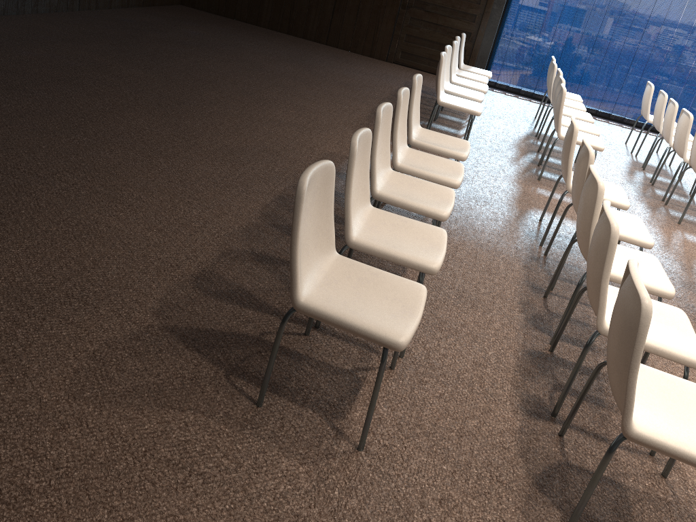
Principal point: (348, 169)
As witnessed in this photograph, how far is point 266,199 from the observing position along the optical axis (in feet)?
13.0

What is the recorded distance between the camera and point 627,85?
9232 mm

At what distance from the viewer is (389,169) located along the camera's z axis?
11.8 feet

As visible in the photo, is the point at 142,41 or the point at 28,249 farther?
the point at 142,41

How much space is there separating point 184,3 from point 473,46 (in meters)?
5.12

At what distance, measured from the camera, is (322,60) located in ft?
28.8

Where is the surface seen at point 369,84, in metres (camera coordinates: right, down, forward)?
(0.29, -1.13, 7.98)

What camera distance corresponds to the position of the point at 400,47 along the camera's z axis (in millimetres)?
9807

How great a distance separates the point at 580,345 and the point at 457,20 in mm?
7120

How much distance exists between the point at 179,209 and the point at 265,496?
198cm

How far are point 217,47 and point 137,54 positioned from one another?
143cm

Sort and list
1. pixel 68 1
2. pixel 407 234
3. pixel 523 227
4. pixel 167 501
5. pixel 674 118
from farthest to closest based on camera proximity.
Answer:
pixel 68 1
pixel 674 118
pixel 523 227
pixel 407 234
pixel 167 501

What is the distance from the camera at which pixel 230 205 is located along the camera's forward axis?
12.3ft

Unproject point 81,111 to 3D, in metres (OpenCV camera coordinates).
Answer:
(-2.10, -0.46, 4.69)

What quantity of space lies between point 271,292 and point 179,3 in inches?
346

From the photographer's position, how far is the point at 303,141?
5226 millimetres

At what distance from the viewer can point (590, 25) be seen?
9133 mm

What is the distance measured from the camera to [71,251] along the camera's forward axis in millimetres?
2917

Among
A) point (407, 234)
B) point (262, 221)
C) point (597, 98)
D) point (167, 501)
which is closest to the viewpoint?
point (167, 501)

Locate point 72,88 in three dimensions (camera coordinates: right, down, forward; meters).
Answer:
(-2.38, -0.69, 5.14)

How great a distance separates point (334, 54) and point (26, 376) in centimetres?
787

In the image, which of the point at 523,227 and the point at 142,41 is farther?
the point at 142,41

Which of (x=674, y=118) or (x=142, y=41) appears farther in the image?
(x=142, y=41)
